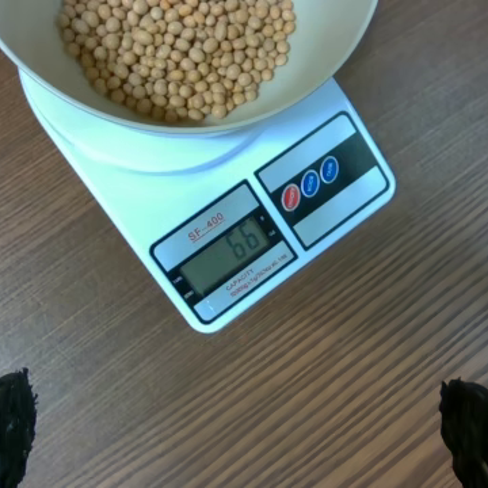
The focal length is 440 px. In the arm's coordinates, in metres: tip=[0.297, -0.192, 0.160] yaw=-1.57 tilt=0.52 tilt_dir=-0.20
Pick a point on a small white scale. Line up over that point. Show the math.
Small white scale: pixel (231, 204)
Spot straight below the gripper: (215, 317)
Offset right in the image ≈ 0.008 m
Offset up in the image ≈ 0.064 m
Image right, in the arm's axes = (cos(yaw), sin(yaw)) = (cos(-1.57), sin(-1.57)) = (0.001, -1.000)
Image up, in the arm's axes = (-sin(yaw), cos(yaw)) = (1.000, 0.001)
Move = offset right × image right + offset up × image up = 0.008 × (0.001, -1.000) + 0.064 × (1.000, 0.001) = (0.064, -0.008) m
New position = tip + move = (0.297, -0.192) + (0.064, -0.008) = (0.361, -0.200) m
Length of the move = √(0.064² + (-0.008)²) = 0.064 m
Already lined up (within 0.02 m)? 0.064 ≥ 0.02, so no
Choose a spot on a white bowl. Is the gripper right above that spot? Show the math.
White bowl: pixel (18, 21)
Spot straight below the gripper: (215, 317)
Offset right in the image ≈ -0.086 m
Offset up in the image ≈ 0.130 m
Image right, in the arm's axes = (cos(yaw), sin(yaw)) = (cos(-1.57), sin(-1.57)) = (0.001, -1.000)
Image up, in the arm's axes = (-sin(yaw), cos(yaw)) = (1.000, 0.001)
Move = offset right × image right + offset up × image up = -0.086 × (0.001, -1.000) + 0.130 × (1.000, 0.001) = (0.130, 0.086) m
New position = tip + move = (0.297, -0.192) + (0.130, 0.086) = (0.427, -0.106) m
Length of the move = √(0.130² + 0.086²) = 0.156 m
Lined up (within 0.02 m)? 0.156 ≥ 0.02, so no
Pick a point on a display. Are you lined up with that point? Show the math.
Display: pixel (243, 241)
Spot straight below the gripper: (215, 317)
Offset right in the image ≈ 0.015 m
Offset up in the image ≈ 0.043 m
Image right, in the arm's axes = (cos(yaw), sin(yaw)) = (cos(-1.57), sin(-1.57)) = (0.001, -1.000)
Image up, in the arm's axes = (-sin(yaw), cos(yaw)) = (1.000, 0.001)
Move = offset right × image right + offset up × image up = 0.015 × (0.001, -1.000) + 0.043 × (1.000, 0.001) = (0.043, -0.015) m
New position = tip + move = (0.297, -0.192) + (0.043, -0.015) = (0.340, -0.207) m
Length of the move = √(0.043² + (-0.015)²) = 0.046 m
Lined up (within 0.02 m)? 0.046 ≥ 0.02, so no
